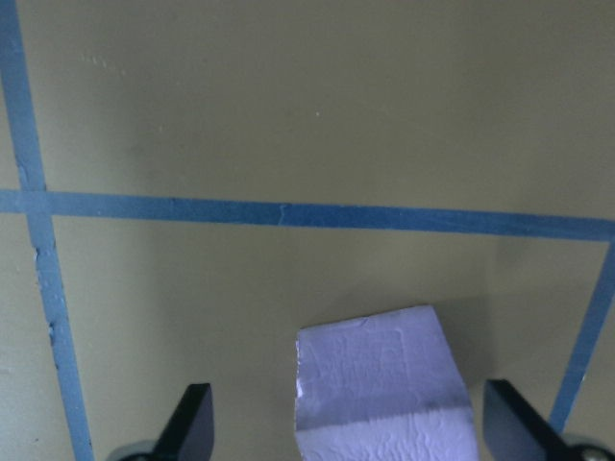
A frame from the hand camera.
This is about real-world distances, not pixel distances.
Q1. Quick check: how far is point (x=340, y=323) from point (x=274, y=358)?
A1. 38 mm.

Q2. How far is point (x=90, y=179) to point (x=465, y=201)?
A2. 150 mm.

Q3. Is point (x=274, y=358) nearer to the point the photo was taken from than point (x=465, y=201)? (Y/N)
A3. N.

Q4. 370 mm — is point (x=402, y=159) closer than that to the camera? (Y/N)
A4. Y.

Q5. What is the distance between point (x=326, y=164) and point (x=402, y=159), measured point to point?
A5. 30 mm.

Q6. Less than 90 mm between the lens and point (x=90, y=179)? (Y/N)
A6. N.

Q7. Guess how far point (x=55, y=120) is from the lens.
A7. 166 mm.

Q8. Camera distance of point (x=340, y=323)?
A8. 198 mm.

